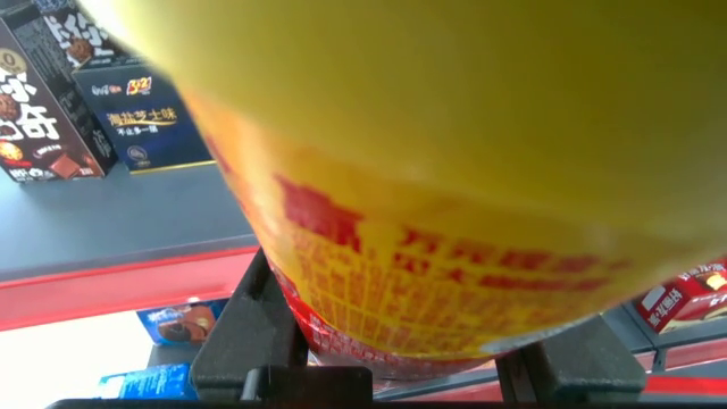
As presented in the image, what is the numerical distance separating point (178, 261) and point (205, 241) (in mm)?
24

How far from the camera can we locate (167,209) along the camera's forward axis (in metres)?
0.324

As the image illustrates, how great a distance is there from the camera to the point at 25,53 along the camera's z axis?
281 mm

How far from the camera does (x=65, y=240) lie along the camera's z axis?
30.1cm

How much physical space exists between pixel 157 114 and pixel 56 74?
82mm

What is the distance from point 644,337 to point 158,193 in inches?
30.77

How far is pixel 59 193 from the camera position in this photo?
345mm

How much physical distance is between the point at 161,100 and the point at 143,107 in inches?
0.68

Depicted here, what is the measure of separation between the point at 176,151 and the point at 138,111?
0.154ft

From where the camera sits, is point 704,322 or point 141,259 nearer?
point 141,259

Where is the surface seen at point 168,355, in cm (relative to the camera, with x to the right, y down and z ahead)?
(-32.5, 24.6, 62.4)

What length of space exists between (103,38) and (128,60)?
12.4 centimetres

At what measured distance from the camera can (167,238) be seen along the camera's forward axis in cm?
29.9

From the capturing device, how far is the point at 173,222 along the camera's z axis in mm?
312

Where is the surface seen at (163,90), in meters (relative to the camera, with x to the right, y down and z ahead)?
(-0.167, -0.100, 0.311)

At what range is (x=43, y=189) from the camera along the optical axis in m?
0.351

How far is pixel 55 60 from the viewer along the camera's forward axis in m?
0.306

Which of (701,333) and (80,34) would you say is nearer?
(80,34)

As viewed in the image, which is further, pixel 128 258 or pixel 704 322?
pixel 704 322

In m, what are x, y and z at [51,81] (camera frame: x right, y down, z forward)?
(-0.252, -0.104, 0.301)

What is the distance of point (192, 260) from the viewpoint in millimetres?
285
